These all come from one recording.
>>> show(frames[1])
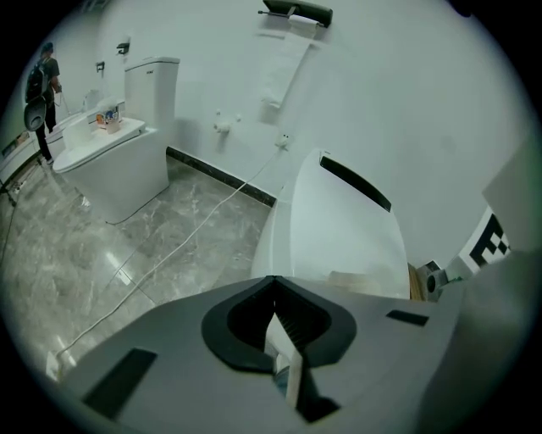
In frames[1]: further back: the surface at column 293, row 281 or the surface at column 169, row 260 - the surface at column 169, row 260
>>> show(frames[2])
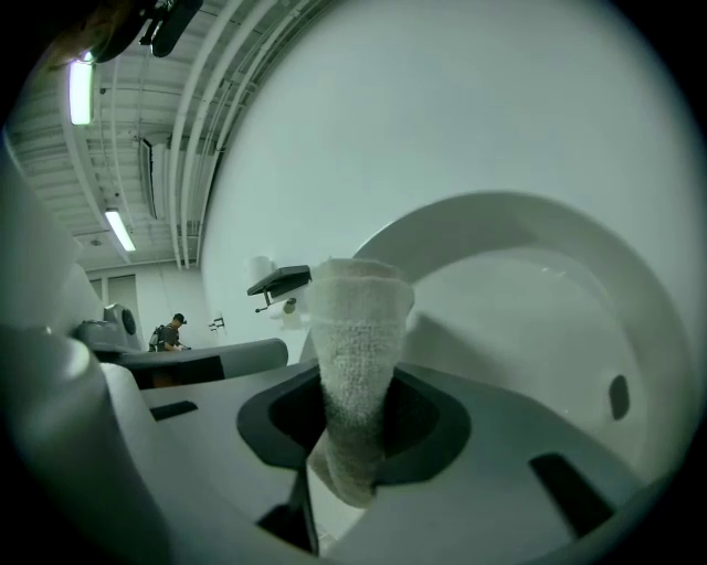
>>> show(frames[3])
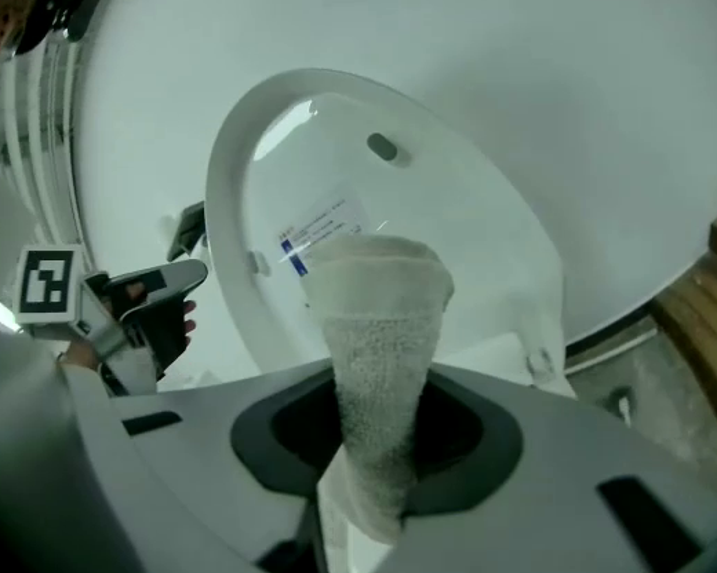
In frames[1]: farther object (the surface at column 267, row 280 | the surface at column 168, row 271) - the surface at column 168, row 271
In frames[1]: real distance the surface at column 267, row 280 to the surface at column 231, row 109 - 79.2 cm
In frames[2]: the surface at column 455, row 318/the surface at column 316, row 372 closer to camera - the surface at column 316, row 372
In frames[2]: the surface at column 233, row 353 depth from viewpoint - 10.2 cm
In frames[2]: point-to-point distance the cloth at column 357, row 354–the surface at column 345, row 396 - 2.4 cm
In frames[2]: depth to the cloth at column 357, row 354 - 7.2 cm
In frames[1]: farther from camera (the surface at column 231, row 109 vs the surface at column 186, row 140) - the surface at column 186, row 140
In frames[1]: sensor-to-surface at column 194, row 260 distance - 50.3 cm
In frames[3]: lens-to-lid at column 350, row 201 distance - 23.4 cm
